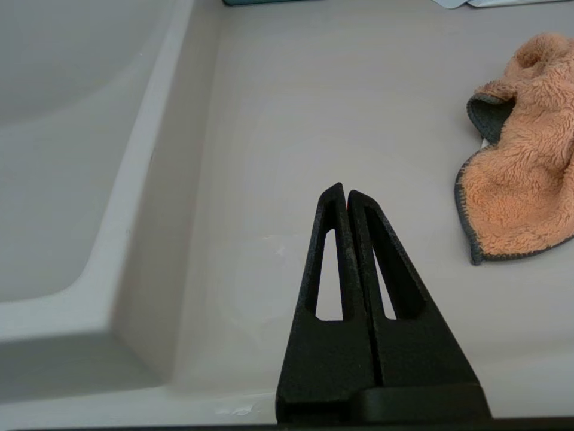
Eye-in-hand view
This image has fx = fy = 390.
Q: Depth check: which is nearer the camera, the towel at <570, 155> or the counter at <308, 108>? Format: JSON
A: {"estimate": "towel"}
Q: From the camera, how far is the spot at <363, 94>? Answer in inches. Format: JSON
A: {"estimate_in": 11.6}
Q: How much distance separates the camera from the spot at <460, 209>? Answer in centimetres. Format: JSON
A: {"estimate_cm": 21.8}
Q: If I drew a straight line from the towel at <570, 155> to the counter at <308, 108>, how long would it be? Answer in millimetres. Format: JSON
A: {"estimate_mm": 178}
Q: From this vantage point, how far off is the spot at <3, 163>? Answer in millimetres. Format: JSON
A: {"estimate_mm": 372}
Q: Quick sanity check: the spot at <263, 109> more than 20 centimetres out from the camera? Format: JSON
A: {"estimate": true}
